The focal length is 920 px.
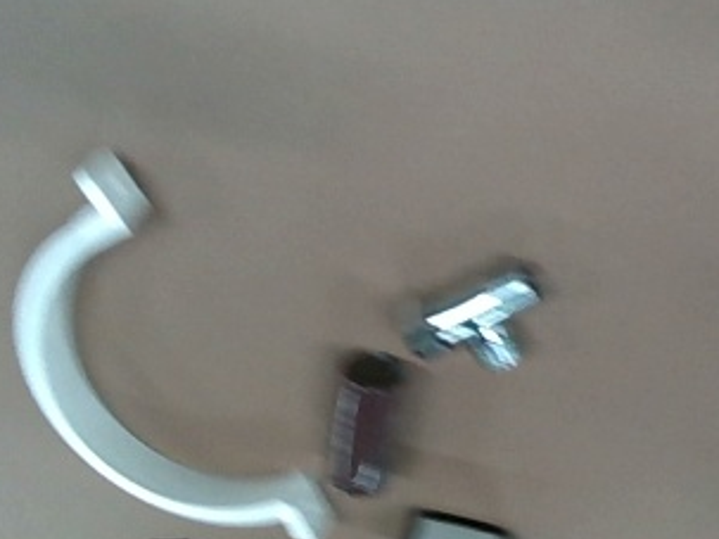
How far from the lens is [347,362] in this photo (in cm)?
43.0

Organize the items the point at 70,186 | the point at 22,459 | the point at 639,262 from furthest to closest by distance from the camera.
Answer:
the point at 22,459, the point at 70,186, the point at 639,262

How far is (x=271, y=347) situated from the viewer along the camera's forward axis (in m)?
0.439

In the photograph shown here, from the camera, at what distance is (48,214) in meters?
0.440

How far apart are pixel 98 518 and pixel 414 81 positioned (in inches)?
11.69

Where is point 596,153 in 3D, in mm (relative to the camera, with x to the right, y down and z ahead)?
(95, -47, 358)

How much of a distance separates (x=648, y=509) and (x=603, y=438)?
46mm

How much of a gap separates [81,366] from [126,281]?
57 millimetres

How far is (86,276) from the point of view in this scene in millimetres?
449

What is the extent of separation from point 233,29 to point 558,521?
0.269m

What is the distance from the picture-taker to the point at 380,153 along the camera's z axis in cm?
38.3

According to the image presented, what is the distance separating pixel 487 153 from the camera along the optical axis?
0.370m

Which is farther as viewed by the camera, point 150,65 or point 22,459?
point 22,459

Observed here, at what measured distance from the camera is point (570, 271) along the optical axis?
0.382 m

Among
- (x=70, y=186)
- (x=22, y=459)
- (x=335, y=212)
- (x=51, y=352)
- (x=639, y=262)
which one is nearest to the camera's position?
(x=639, y=262)

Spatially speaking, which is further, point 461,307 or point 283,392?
point 283,392

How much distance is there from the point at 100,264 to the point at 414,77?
0.572 ft

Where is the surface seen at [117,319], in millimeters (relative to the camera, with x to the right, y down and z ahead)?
(-110, 23, 455)

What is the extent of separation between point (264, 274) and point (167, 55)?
101 millimetres

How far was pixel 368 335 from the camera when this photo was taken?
1.384 feet

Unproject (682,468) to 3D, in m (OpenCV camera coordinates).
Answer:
(0.149, 0.093, 0.410)

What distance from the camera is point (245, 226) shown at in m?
0.415

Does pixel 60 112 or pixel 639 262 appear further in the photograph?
pixel 60 112
